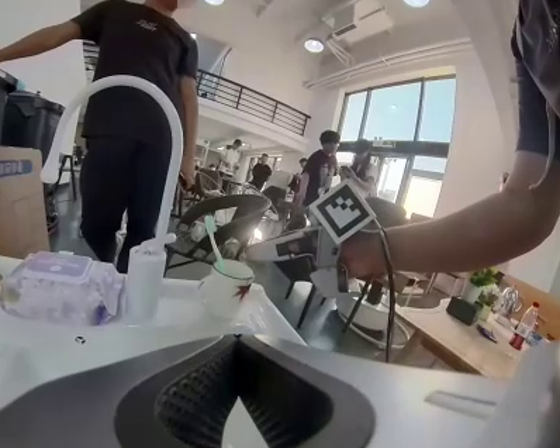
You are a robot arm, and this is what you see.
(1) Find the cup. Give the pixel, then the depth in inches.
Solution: (231, 282), 13.0 in
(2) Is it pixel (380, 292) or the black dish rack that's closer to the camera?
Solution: Not found
